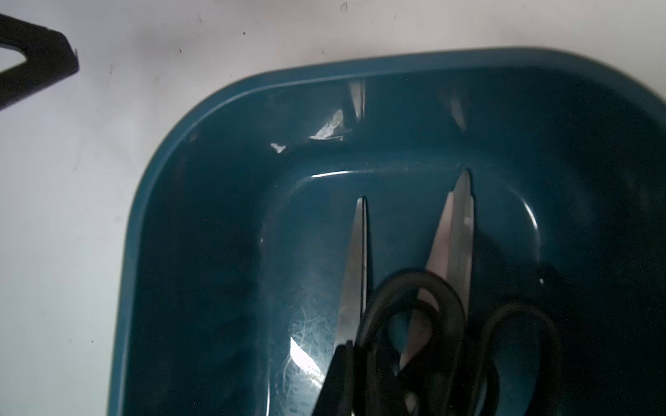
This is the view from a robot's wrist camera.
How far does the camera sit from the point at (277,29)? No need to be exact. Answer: ~16 centimetres
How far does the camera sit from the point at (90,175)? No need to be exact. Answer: ~17 centimetres
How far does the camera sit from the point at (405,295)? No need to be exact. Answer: ~12 centimetres
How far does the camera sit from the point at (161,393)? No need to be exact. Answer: ~10 centimetres
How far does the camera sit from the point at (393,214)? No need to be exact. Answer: ~13 centimetres
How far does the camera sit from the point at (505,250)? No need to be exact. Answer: ~12 centimetres
